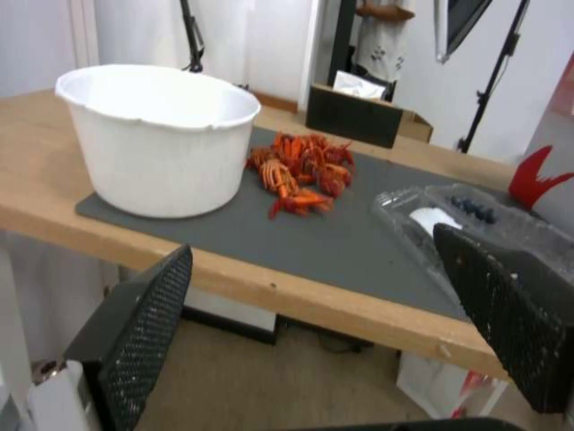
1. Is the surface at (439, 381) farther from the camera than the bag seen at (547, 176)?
Yes.
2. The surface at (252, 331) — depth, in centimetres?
121.9 centimetres.
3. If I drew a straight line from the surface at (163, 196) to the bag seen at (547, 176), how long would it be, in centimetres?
67.0 centimetres.
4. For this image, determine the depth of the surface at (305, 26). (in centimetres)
76.4 centimetres.
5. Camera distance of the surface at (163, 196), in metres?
0.312 metres.
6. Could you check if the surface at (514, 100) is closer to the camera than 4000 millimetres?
Yes.
